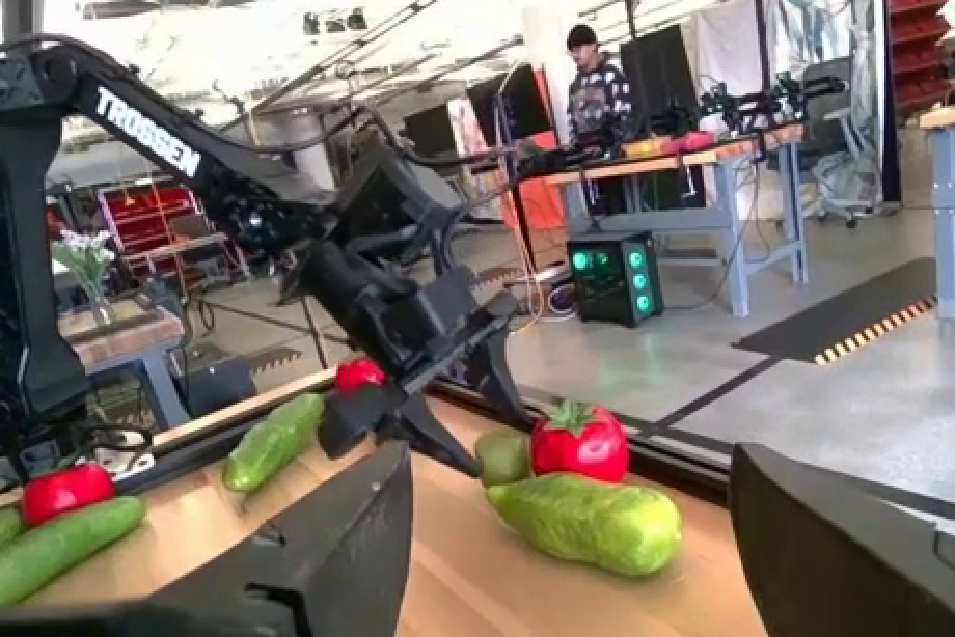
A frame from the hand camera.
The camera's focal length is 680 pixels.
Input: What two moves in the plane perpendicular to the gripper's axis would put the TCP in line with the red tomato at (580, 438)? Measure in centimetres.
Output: right 3.1, down 14.6
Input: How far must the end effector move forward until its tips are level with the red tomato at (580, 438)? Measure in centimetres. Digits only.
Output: 30.1
